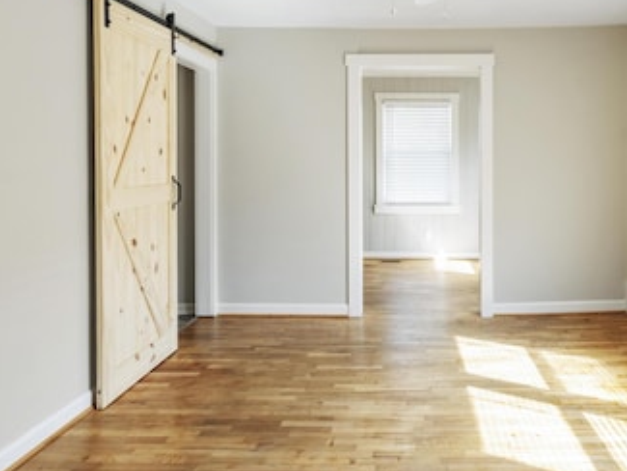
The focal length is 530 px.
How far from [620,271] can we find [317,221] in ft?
9.04

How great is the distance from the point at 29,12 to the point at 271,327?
2.86 metres

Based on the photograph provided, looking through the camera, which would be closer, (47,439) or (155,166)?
(47,439)

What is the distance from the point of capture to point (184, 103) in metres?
4.98

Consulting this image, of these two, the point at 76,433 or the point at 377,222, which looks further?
the point at 377,222

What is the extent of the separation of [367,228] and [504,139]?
136 inches

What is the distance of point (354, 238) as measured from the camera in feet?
15.4

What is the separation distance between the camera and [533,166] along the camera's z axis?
4371mm

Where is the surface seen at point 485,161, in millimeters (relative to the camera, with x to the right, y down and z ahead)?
(1527, -657, 4418)

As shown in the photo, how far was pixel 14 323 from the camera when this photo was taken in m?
2.68

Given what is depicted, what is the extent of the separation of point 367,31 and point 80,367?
10.6 ft

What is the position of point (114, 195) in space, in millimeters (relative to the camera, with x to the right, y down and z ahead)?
(-1096, -252, 3280)

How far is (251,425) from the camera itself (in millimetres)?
2949

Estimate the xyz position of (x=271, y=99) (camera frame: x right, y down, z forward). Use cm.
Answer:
(-35, -122, 470)

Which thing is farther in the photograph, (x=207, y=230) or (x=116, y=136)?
(x=207, y=230)

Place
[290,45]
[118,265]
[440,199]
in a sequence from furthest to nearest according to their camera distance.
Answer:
[440,199] → [290,45] → [118,265]

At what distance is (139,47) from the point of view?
346 centimetres

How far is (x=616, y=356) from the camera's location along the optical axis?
135 inches

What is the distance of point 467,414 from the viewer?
2.84 metres

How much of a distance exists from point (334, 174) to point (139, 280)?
5.93ft

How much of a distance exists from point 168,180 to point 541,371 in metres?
2.85

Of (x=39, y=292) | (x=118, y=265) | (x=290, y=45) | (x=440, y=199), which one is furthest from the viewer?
(x=440, y=199)

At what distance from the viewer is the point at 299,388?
336cm
